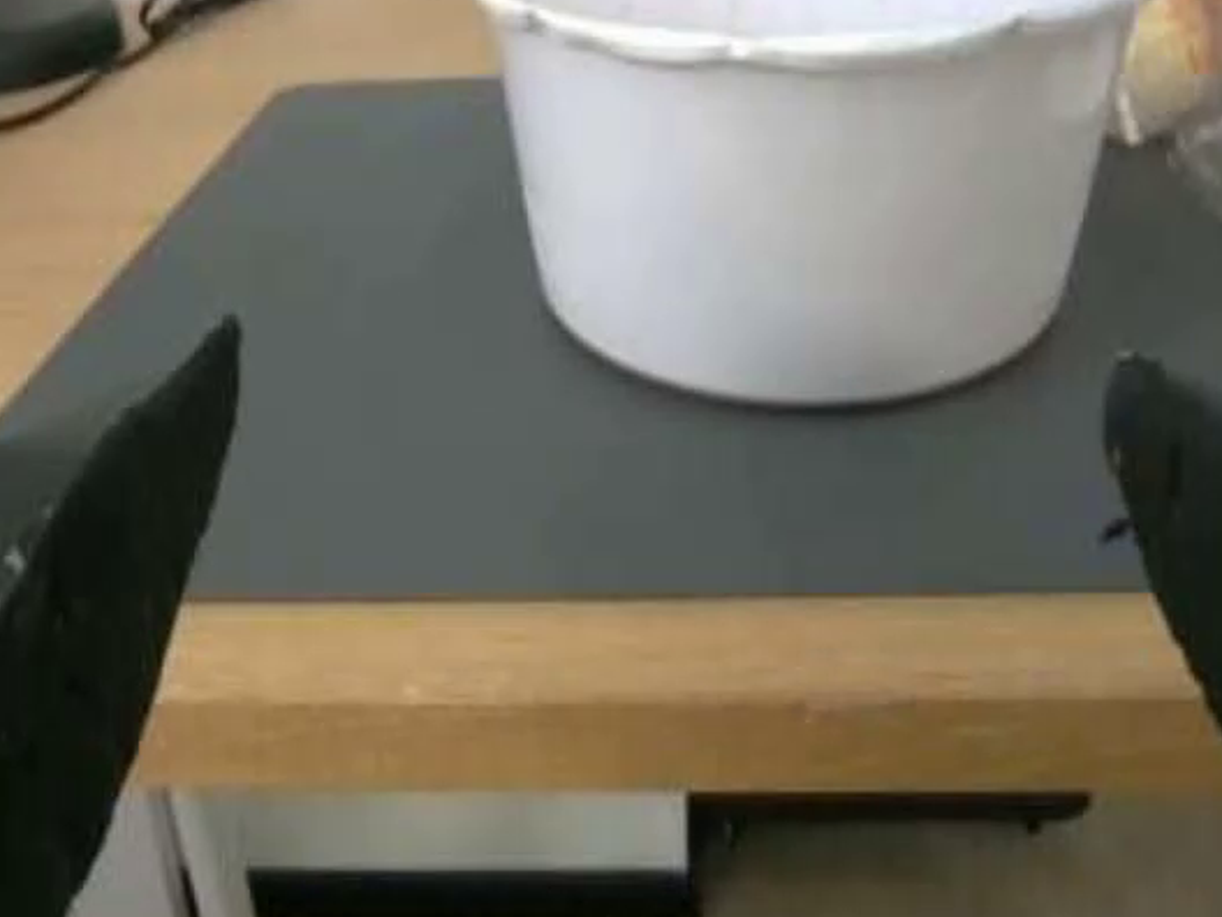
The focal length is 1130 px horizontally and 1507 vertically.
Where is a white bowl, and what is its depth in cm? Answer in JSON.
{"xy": [811, 96], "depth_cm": 29.5}
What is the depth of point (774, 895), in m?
1.277
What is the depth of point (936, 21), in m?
0.440
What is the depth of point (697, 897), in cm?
127.9
